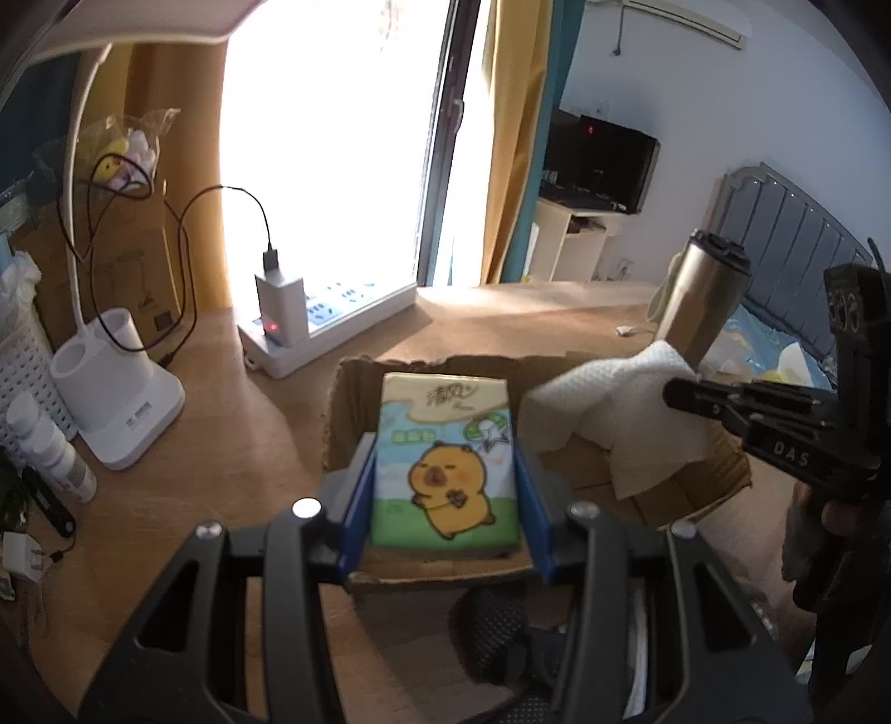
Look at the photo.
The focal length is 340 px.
Prompt: Toward which side of the frame must the tissue pack be moved to get to the cardboard box seen at [697, 488]? Say left or right.
Response: Right.

Prompt: If the gripper fingers can only open to 0.1 metres, is the tissue pack too wide to fit between them? Yes or no?
Response: No.

Prompt: Is the tissue pack positioned on the right or on the left of the white paper towel seen at [611, 403], as seen in the image?
Response: Left.

Prompt: Versus the tissue pack, is the white paper towel seen at [611, 403] closer or farther in camera depth?
Response: Farther.

Prompt: The tissue pack is fixed. To meet it, should the cardboard box seen at [697, 488] go farther from the camera or closer to the camera? Reply with one of those two words.
Response: Closer.

